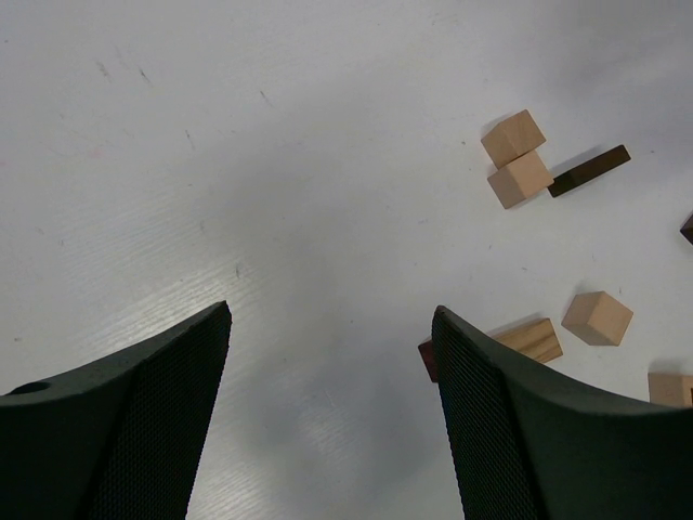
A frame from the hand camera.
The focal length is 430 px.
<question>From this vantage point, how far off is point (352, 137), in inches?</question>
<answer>12.9in</answer>
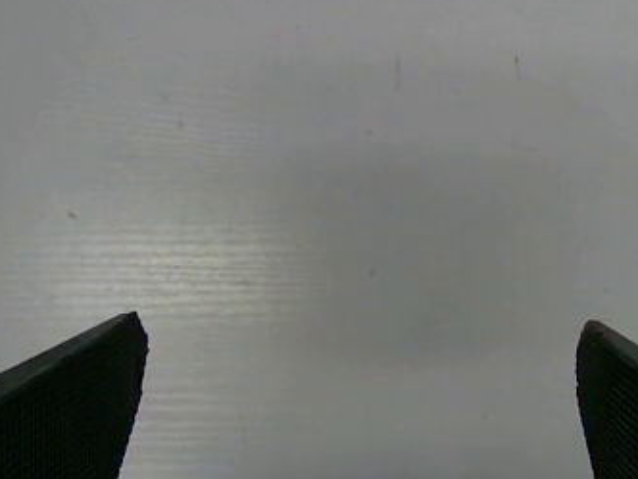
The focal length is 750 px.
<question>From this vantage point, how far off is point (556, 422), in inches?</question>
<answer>14.1in</answer>
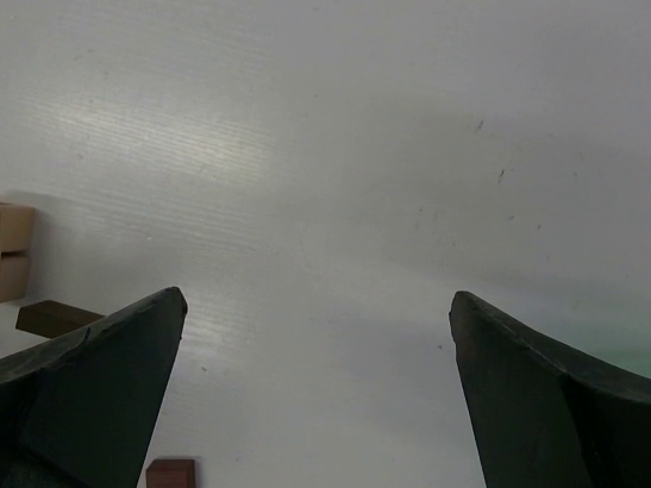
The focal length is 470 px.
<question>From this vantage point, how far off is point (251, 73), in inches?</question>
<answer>12.3in</answer>
